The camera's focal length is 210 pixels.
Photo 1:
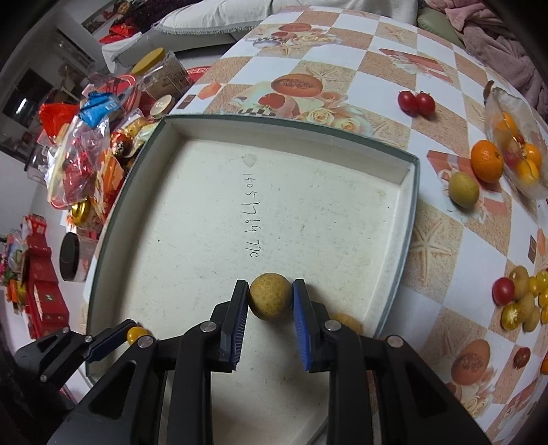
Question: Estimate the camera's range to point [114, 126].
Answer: Estimated at 43.4 centimeters.

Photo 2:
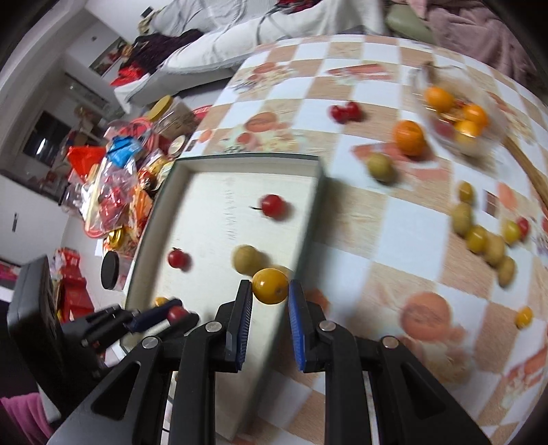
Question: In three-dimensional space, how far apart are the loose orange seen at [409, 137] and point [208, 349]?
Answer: I'd say 21.8 centimeters.

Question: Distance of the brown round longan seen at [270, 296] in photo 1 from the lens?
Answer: 10.8 centimeters, roughly.

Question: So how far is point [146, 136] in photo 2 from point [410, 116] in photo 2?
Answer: It comes to 89.5 centimeters.

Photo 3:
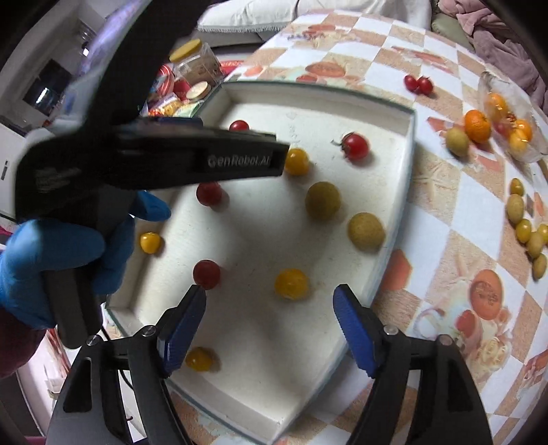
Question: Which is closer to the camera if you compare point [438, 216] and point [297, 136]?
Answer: Looks like point [438, 216].

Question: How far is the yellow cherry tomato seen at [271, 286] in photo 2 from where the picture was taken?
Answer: It's 11.5 centimeters away.

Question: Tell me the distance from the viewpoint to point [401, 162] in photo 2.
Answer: Roughly 17.2 centimeters from the viewpoint.

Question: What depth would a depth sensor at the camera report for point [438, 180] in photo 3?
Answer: 13.4 centimeters from the camera.

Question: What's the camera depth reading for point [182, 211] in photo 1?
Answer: Close to 16.2 centimeters.

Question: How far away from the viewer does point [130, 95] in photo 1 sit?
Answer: I'd say 48.4 centimeters.

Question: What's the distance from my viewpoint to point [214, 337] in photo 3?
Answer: That's 15.8 centimeters.

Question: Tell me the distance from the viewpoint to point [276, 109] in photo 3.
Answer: The depth is 19.6 centimeters.

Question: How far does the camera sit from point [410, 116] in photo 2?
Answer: Estimated at 17.7 centimeters.

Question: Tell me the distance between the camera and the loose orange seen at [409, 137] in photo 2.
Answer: Depth: 14.8 centimeters.

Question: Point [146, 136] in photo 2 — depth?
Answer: 70.2 centimeters.

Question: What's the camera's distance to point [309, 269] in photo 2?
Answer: That's 18.3 centimeters.

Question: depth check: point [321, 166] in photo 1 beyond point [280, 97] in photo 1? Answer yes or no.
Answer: No.

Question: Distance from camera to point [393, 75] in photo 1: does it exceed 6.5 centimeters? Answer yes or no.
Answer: Yes.

